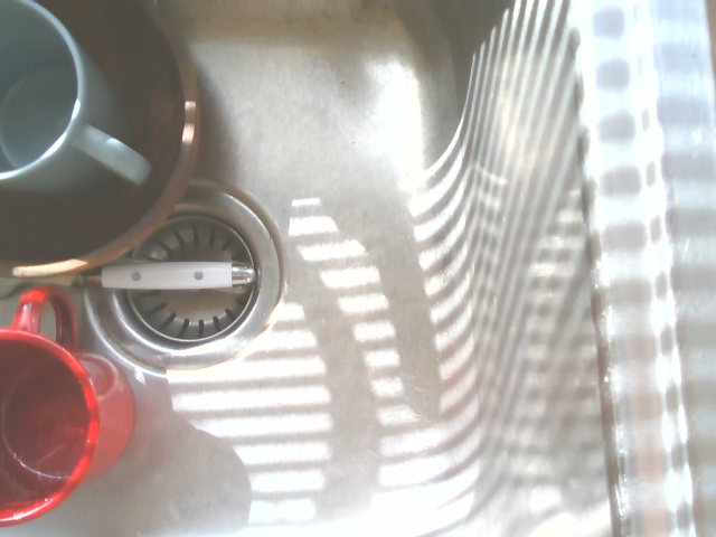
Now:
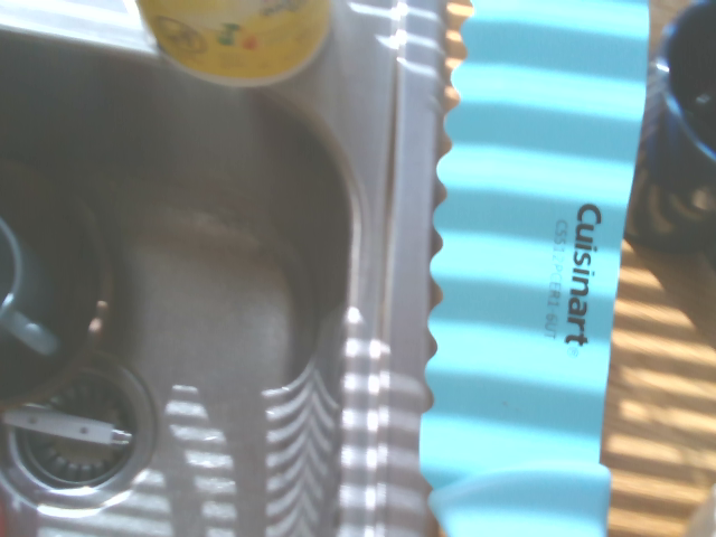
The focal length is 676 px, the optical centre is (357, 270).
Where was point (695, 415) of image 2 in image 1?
out of view
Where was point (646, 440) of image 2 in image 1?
out of view
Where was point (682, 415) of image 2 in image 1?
out of view
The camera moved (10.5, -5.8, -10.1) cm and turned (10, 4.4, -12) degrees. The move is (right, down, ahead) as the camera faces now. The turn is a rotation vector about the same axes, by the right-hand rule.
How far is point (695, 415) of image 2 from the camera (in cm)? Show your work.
Same point in image 1: out of view, so can't triangulate
Depth by eye ~ 53.6 cm
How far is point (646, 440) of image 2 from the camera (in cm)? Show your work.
Same point in image 1: out of view, so can't triangulate
Depth by eye ~ 52.8 cm
